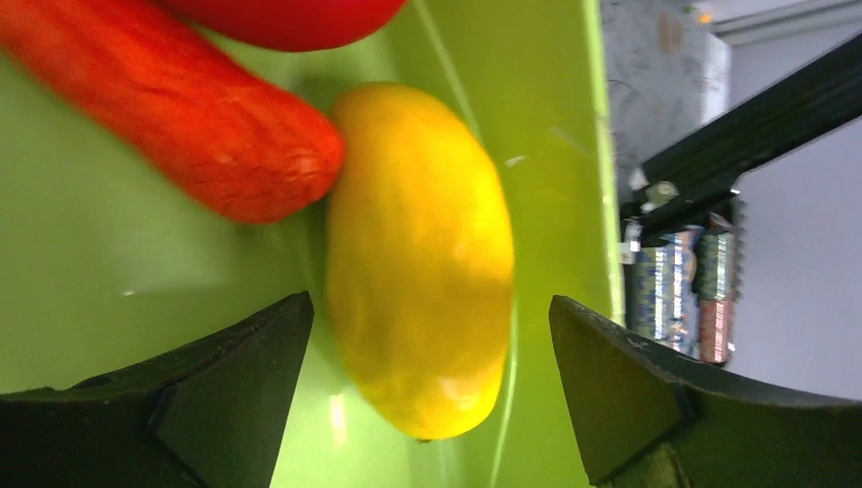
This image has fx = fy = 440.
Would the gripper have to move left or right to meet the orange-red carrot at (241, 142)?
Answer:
Left
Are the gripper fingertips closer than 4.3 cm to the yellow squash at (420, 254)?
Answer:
Yes
